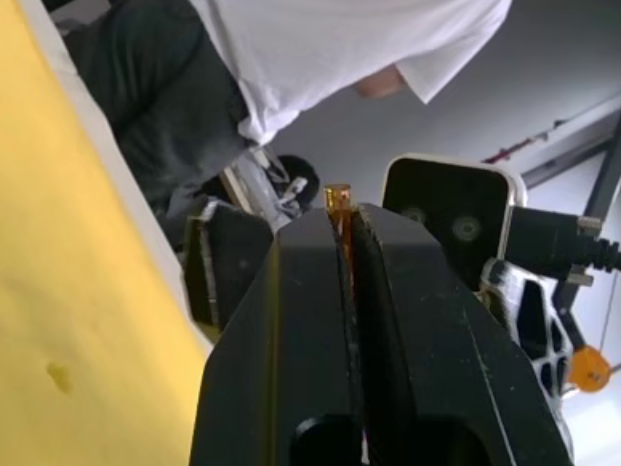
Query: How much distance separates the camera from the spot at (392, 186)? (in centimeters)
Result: 21.4 centimeters
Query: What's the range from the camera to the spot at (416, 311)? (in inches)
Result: 2.8 inches
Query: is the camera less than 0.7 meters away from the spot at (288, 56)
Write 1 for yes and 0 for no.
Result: 0
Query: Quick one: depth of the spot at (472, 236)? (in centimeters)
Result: 20.7 centimeters
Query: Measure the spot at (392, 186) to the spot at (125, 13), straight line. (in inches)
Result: 35.6 inches
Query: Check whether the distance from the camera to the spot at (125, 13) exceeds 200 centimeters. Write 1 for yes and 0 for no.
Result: 0
